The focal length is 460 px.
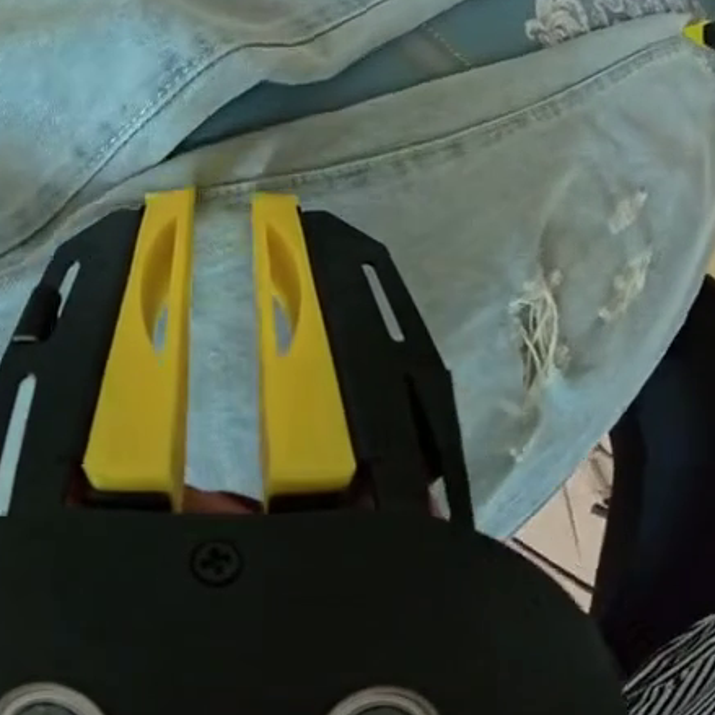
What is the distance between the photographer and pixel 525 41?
263 mm

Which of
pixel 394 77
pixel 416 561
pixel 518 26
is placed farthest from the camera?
pixel 518 26

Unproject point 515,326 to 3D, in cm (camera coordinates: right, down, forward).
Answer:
(9.1, -1.4, 26.6)

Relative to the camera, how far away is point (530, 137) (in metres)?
0.26

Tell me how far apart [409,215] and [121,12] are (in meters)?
0.16

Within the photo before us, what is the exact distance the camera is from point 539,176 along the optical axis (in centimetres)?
26.5

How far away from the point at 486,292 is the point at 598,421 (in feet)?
0.50

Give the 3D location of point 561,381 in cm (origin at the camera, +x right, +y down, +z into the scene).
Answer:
(13.1, 2.1, 29.4)

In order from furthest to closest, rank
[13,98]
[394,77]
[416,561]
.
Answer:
[394,77] → [13,98] → [416,561]

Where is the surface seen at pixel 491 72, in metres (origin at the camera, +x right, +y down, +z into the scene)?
(0.091, -0.161, 0.242)

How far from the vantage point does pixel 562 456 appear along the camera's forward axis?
31.0cm

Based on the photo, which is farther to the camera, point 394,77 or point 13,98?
point 394,77

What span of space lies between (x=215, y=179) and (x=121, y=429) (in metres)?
0.14

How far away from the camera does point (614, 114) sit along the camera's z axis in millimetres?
305

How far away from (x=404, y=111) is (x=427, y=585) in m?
0.22

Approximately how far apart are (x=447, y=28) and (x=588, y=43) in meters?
0.15

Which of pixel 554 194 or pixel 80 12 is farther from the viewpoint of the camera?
pixel 554 194

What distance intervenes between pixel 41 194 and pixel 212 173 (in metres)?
0.07

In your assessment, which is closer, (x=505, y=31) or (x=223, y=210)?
(x=223, y=210)

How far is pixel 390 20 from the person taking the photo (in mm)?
203

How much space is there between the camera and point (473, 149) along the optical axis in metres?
0.24

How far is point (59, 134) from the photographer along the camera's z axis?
0.14 metres

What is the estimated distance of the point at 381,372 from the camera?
8.5 centimetres
